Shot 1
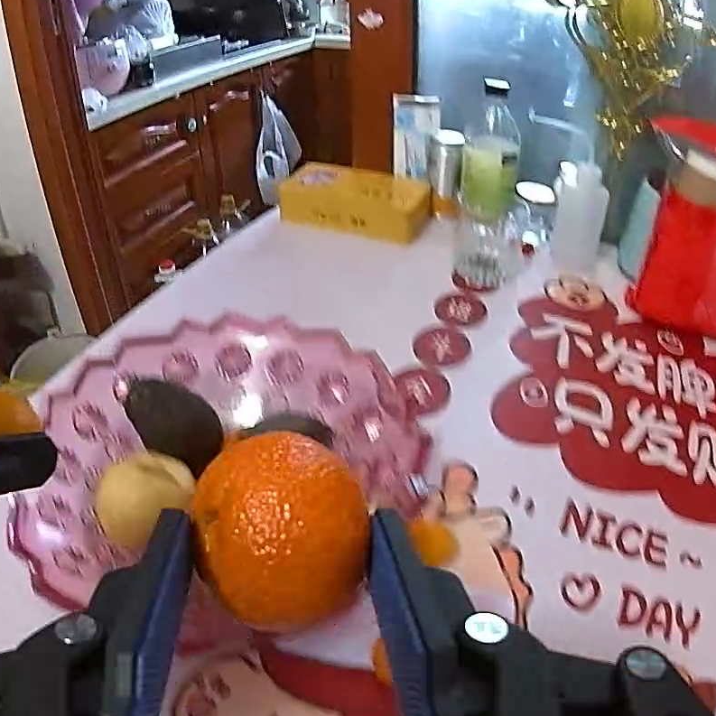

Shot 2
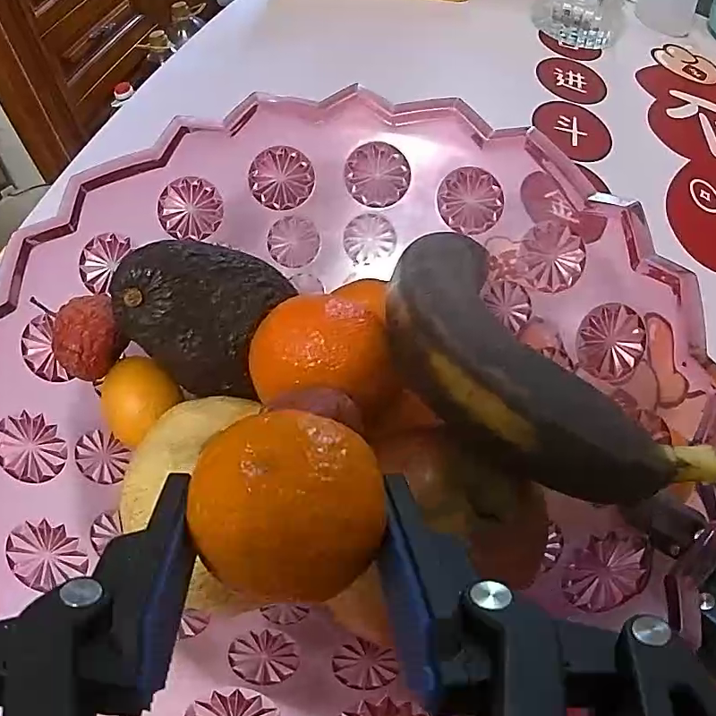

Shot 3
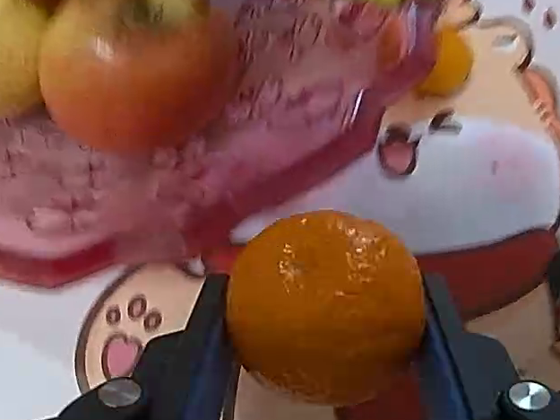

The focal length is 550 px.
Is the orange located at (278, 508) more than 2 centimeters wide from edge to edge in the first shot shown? Yes
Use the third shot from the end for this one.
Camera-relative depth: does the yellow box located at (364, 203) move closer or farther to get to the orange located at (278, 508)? Closer
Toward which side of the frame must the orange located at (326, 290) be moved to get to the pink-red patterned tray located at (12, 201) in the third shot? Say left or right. Left
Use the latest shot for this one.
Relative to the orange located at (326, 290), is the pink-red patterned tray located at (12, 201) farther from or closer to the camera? Farther
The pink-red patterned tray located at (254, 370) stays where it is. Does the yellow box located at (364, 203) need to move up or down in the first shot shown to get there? Down
